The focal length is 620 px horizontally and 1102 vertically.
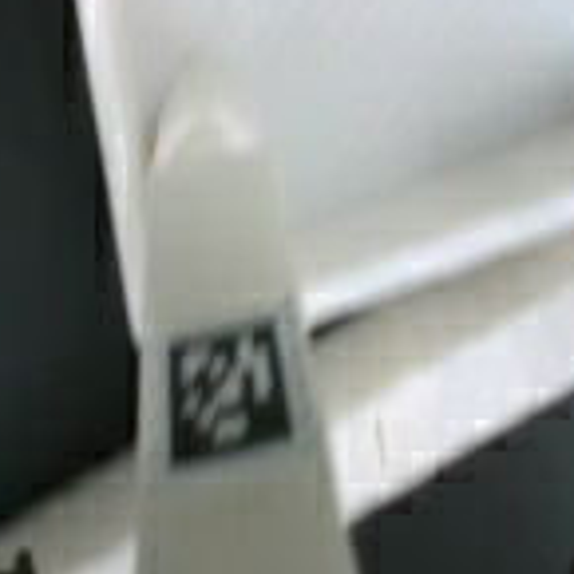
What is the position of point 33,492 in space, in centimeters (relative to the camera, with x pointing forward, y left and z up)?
(22.1, 9.1, -4.1)

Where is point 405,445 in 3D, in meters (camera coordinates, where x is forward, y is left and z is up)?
(0.197, -0.037, -0.028)

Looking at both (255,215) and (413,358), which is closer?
(255,215)

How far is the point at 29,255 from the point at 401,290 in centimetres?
12.0

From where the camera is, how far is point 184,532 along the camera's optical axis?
0.299 feet

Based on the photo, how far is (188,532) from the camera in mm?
91

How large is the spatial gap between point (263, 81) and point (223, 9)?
17 millimetres

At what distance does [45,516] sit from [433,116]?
153 millimetres

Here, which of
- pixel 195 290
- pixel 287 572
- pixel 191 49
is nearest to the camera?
pixel 287 572

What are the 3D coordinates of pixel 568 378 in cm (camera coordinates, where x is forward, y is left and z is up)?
(19.8, -8.7, -1.6)

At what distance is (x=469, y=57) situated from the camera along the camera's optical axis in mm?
198

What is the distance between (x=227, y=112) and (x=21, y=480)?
0.106 m

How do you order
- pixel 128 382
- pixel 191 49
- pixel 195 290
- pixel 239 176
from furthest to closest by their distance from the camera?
pixel 128 382, pixel 191 49, pixel 239 176, pixel 195 290

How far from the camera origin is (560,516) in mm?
251

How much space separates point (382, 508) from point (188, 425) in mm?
152

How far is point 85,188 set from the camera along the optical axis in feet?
0.644

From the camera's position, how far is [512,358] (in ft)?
0.636

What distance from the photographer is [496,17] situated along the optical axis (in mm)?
196

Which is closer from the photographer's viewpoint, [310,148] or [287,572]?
[287,572]

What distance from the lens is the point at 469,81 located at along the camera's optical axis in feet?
0.655

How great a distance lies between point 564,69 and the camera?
0.664 ft

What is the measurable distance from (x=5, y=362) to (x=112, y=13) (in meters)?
0.079

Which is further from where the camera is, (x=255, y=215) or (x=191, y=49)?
(x=191, y=49)
